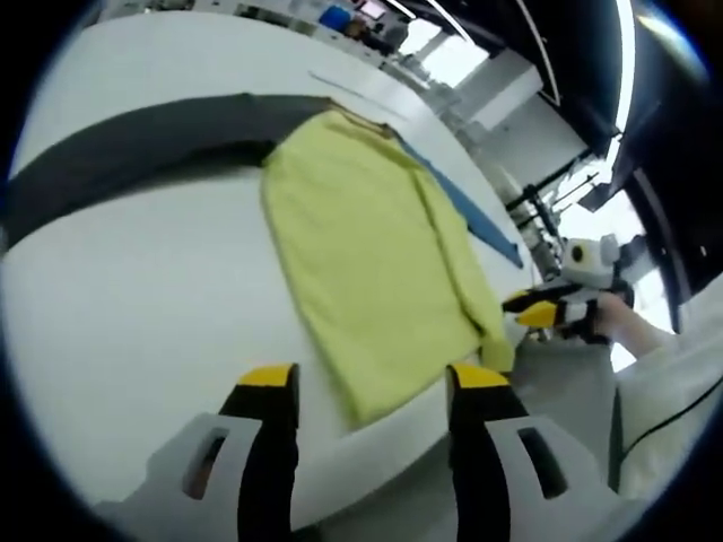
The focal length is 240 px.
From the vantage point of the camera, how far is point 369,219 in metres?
0.22

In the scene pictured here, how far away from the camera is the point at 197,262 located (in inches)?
4.34

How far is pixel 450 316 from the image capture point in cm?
22.6

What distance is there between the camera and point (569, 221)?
2.77 m

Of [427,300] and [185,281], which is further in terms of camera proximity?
[427,300]

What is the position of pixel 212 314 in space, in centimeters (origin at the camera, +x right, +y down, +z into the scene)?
(-8.4, 2.6, 10.5)

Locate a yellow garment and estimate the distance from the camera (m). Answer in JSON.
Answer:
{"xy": [362, 259], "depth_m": 0.189}

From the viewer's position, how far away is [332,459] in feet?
0.33

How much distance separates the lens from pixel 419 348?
17.9cm

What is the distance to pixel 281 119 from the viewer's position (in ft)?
0.70

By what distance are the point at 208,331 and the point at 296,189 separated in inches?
5.05

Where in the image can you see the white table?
(136, 317)

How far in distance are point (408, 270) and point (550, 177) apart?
1.00 meters

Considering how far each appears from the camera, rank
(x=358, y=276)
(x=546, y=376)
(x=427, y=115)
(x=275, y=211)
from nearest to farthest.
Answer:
(x=275, y=211) < (x=358, y=276) < (x=546, y=376) < (x=427, y=115)

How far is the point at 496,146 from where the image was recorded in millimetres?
4021

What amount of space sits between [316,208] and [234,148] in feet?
0.29

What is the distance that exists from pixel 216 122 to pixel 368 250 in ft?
0.62

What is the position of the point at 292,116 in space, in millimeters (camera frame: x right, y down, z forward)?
(-92, -172, 228)
